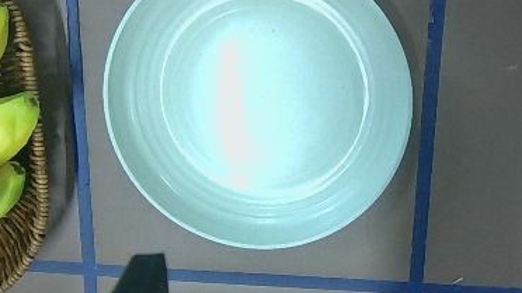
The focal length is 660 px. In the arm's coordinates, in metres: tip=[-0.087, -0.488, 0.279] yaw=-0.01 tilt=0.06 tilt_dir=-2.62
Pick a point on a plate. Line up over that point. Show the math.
Plate: at (257, 84)
Going straight down, the gripper lands at: (364, 70)
Offset right in the picture ≈ -0.071 m
Offset up in the picture ≈ -0.010 m
Picture right, in the arm's axes = (cos(yaw), sin(yaw)) = (cos(-0.01), sin(-0.01)) = (1.000, -0.010)
Picture up, in the arm's axes = (-sin(yaw), cos(yaw)) = (0.010, 1.000)
Move = offset right · picture right + offset up · picture up = -0.071 · (1.000, -0.010) + (-0.010) · (0.010, 1.000) = (-0.071, -0.009) m
Goal = tip + move = (-0.087, -0.488) + (-0.071, -0.009) = (-0.158, -0.497) m
Distance to move = √((-0.071)² + (-0.009)²) = 0.072 m
Lined up to begin with (within 0.02 m)? 0.072 ≥ 0.02, so no
